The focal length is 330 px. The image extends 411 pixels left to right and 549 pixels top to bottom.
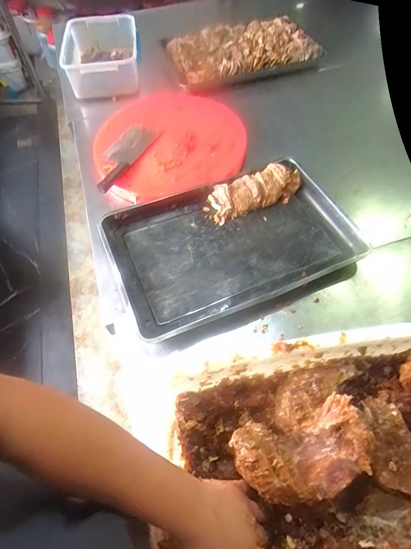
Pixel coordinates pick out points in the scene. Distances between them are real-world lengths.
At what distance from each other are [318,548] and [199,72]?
1.247 m

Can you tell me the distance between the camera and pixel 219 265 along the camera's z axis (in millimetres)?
799

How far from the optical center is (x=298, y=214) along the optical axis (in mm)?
863

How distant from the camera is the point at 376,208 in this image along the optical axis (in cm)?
85.8

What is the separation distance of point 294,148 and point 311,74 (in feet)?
1.071

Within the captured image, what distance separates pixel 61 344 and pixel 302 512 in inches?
57.79

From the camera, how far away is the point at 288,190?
87.9cm

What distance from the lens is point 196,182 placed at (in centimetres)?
88.8

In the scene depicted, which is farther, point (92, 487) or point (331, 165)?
point (331, 165)

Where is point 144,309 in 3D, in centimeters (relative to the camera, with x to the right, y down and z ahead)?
(-13.7, 7.8, 73.5)

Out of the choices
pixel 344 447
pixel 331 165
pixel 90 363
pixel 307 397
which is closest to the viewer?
pixel 344 447

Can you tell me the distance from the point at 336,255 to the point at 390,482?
1.579ft

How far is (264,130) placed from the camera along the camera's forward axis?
98.6 cm

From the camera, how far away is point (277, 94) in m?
1.046

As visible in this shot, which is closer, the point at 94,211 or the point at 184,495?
the point at 184,495

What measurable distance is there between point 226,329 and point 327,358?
0.219 m

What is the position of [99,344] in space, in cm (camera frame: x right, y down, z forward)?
(-49.5, 32.5, 153.0)

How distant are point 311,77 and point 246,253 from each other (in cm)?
71.2

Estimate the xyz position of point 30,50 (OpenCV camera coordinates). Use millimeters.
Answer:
(-1162, -1480, 2171)

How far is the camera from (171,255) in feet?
2.700

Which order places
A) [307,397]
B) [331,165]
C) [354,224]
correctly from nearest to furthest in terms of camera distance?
1. [307,397]
2. [354,224]
3. [331,165]

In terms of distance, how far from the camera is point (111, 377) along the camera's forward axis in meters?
1.542

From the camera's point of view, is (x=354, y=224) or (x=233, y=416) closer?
(x=233, y=416)
